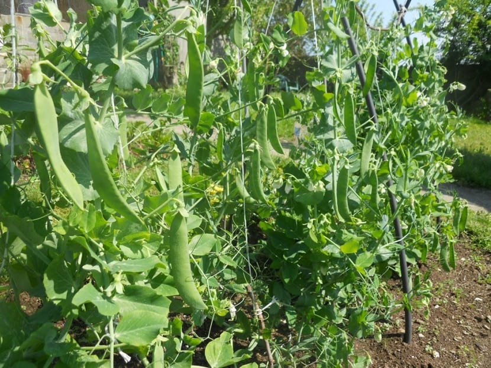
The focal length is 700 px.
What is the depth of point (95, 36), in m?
0.606
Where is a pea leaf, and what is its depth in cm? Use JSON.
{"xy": [142, 301], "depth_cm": 63.4}
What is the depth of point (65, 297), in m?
0.631
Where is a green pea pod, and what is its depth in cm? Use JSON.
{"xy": [52, 143], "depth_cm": 49.1}
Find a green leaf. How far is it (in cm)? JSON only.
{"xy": [80, 138], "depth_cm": 60.3}
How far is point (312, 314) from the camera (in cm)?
91.6
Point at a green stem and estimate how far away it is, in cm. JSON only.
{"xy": [155, 39], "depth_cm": 58.0}
